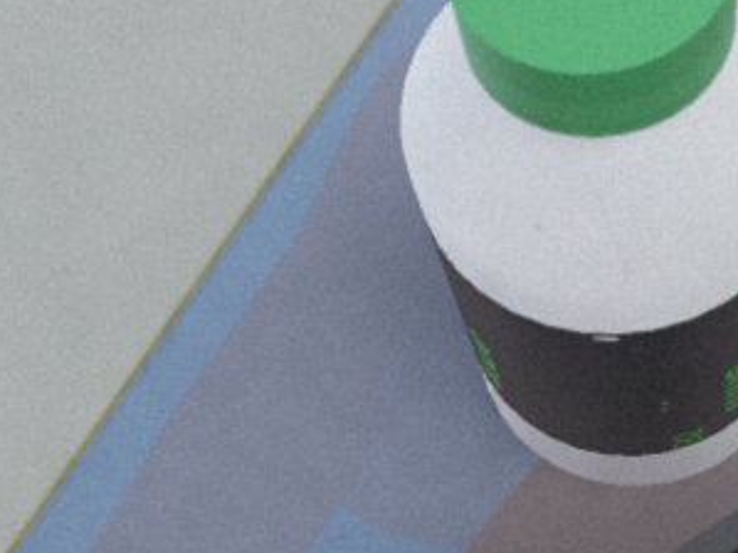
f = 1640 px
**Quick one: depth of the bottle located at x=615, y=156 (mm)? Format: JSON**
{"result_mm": 170}

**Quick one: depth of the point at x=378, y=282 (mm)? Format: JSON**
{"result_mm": 269}

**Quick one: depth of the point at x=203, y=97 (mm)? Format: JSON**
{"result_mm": 897}

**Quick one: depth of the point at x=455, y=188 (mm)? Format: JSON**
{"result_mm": 184}

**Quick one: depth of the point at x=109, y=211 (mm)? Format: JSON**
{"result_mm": 869}

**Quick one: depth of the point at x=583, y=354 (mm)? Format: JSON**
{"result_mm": 198}

